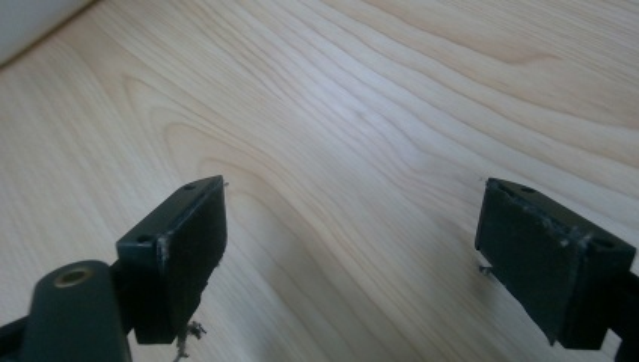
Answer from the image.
Is the spot at pixel [369, 71] less than 60 millimeters away from where the picture was taken?
no
The spot at pixel [282, 68] and the spot at pixel [404, 269]: which of them is farther from the lens? Reply in plain English.
Probably the spot at pixel [282, 68].
How far into the scene is the spot at pixel [131, 159], counting from the camera in mm? Reply in plain English.
Close to 153 millimeters.
